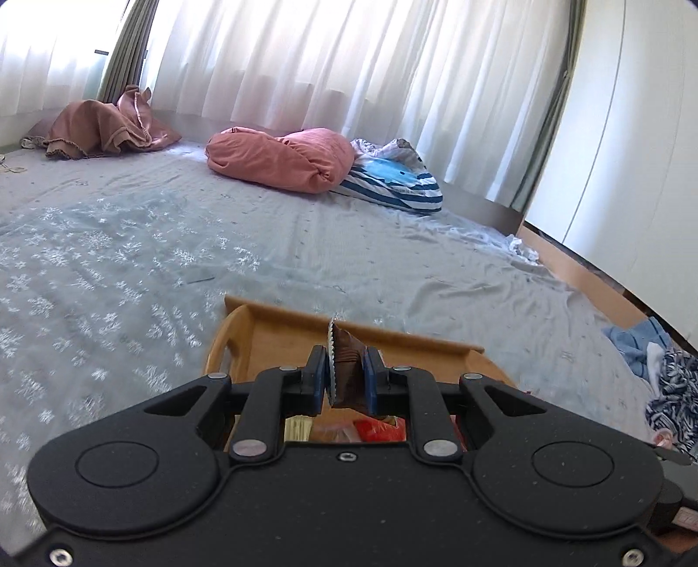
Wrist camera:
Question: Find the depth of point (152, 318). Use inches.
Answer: Somewhere near 12.4 inches.

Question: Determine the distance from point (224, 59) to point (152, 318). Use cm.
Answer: Around 152.5 centimetres.

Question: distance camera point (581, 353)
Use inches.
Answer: I'd say 24.2 inches.

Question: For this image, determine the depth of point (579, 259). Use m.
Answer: 1.172 metres from the camera.

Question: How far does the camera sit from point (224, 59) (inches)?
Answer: 50.2 inches.

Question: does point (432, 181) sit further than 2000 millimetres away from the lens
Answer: no

